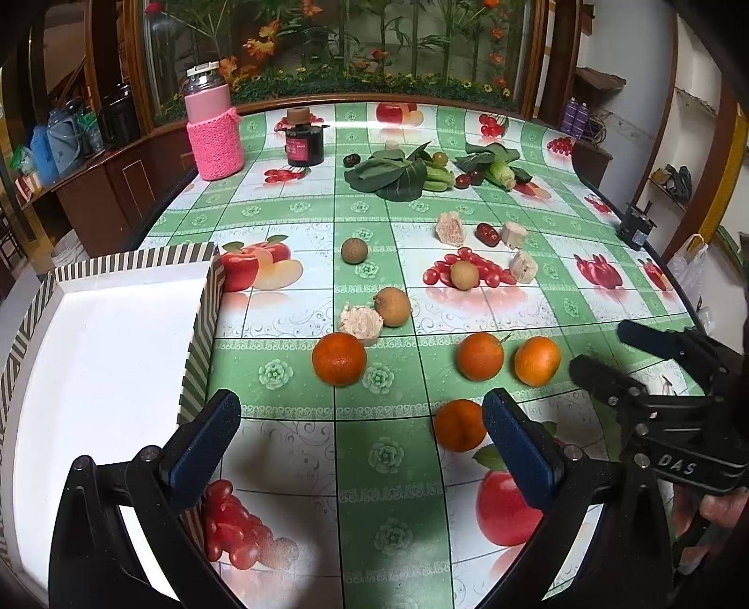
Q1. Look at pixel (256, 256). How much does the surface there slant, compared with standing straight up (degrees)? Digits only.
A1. 90

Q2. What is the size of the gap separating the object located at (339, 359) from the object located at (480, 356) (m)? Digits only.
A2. 0.06

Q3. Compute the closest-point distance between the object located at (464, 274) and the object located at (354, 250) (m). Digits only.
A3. 0.07

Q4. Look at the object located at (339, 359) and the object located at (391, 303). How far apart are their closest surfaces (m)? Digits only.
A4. 0.03

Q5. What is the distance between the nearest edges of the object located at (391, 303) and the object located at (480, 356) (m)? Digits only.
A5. 0.04

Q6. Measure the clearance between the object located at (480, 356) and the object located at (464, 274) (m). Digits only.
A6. 0.06

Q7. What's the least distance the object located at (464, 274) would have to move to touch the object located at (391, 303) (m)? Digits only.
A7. 0.05

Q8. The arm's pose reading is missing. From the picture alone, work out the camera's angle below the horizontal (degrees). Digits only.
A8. 49

